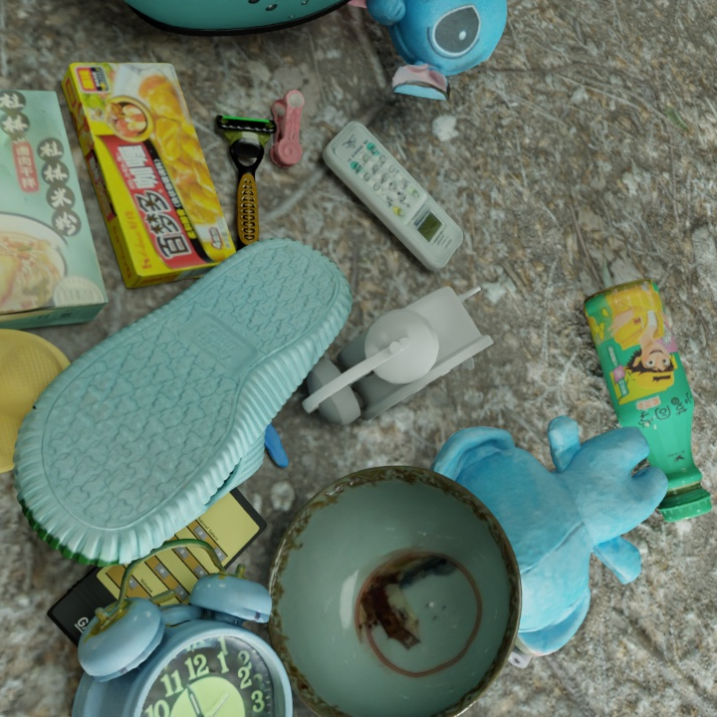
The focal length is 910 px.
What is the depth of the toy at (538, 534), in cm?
67.9
